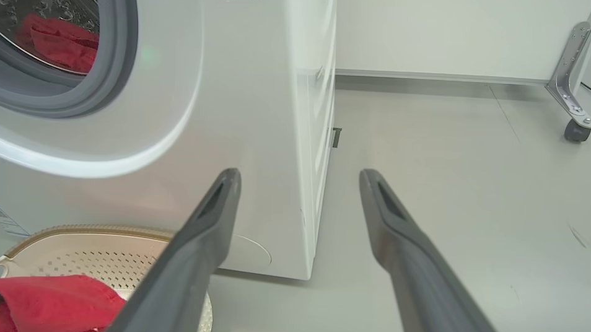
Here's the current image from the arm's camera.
Question: What distance separates the castor at (576, 129) from the camera? I need it in mm. Tell me briefly.
Answer: Close to 640 millimetres.

Question: Is the surface at (17, 134) nearer to the camera than the surface at (462, 266), or the other way round? Tell me briefly.
Answer: Looks like the surface at (17, 134).

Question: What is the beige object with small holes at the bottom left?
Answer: It is a laundry basket.

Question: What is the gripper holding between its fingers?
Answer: The gripper is not holding anything; its fingers are open and empty.

Question: is the spot at (448, 1) behind the washing machine at (263, 83) depth-wise
Yes or no?
Answer: yes

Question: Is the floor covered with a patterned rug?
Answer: No, the floor is plain, smooth and grey.

